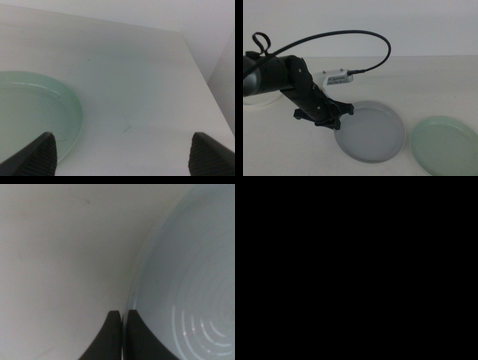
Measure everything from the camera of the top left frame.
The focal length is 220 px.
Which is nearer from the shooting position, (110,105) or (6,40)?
(110,105)

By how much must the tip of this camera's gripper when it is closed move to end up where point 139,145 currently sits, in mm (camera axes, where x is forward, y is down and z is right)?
(163, 40, 25)

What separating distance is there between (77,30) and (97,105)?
273mm

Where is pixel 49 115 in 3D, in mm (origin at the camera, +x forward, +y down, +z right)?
(295, 37, -92)

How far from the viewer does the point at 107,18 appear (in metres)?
0.62

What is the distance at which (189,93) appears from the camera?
0.40m

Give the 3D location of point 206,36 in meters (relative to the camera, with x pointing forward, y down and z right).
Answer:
(0.649, -0.150, 0.255)

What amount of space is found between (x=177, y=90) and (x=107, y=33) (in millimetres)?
243

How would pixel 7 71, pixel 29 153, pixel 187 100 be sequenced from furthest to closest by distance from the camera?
pixel 187 100 → pixel 7 71 → pixel 29 153

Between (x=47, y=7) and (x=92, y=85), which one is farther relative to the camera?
(x=47, y=7)

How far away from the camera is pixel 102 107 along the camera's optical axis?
0.33 m

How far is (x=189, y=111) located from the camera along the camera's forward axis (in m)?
0.36

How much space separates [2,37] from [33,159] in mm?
433

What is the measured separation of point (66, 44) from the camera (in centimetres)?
47.0

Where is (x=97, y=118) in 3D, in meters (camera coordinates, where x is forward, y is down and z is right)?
(0.309, 0.042, -0.028)

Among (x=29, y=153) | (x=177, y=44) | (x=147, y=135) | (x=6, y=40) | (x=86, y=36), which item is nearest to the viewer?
(x=29, y=153)

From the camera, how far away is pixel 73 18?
60.1 cm

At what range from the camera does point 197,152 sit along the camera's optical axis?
4.35 inches

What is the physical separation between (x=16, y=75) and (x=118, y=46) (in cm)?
24.2

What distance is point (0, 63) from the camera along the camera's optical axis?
374 mm

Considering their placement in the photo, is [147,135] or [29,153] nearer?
[29,153]

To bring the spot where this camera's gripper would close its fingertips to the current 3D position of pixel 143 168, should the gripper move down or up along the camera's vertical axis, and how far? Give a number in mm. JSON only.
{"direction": "down", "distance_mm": 60}

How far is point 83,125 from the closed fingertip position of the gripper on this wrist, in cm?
18.2

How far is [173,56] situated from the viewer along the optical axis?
1.669 feet

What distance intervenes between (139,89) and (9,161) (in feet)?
1.02

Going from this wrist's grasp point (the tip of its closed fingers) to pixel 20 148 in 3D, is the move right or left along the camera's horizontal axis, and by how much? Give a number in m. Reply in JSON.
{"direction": "left", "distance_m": 0.114}

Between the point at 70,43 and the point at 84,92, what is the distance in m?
0.17
